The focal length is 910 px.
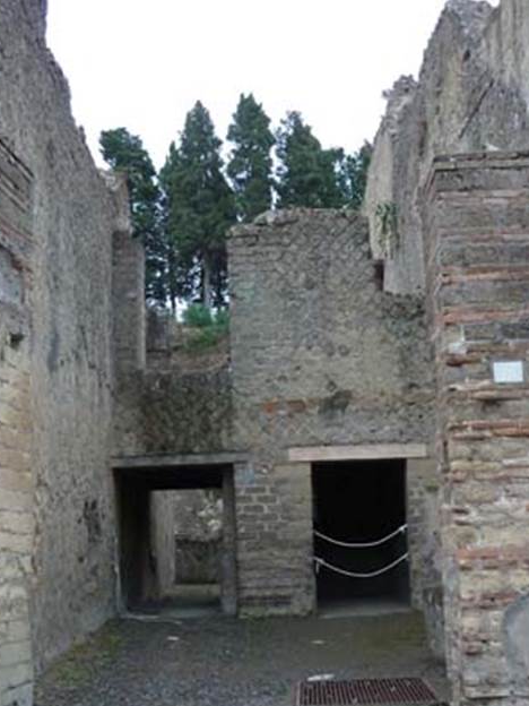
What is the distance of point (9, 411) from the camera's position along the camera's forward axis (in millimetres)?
5215

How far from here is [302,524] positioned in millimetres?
12383

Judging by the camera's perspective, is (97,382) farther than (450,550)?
Yes

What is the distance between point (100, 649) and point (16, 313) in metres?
5.65

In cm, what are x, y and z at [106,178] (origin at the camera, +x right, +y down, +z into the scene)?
(-242, -267, 1431)

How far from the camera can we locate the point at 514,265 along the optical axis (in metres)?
4.78

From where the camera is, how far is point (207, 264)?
36949 millimetres

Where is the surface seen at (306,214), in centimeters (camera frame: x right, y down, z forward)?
(61, -196, 1315)

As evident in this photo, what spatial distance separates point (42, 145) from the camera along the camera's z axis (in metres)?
10.0

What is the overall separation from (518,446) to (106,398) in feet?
29.2

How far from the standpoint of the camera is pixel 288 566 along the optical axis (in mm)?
12337

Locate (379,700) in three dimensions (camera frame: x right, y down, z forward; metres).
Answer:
(0.89, 2.71, 6.84)

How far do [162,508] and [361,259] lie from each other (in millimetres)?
8056

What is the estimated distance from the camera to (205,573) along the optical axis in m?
22.0

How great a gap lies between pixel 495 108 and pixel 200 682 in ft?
25.9

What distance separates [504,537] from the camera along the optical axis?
4479 millimetres

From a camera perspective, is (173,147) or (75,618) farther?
(173,147)

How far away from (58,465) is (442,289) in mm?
6237

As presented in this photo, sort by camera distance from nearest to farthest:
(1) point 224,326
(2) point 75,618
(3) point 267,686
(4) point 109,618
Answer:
1. (3) point 267,686
2. (2) point 75,618
3. (4) point 109,618
4. (1) point 224,326

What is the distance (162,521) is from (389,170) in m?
8.49

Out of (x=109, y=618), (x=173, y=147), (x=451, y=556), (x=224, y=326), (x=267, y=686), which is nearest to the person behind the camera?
(x=451, y=556)

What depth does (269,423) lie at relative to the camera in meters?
12.7

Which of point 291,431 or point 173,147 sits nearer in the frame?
point 291,431
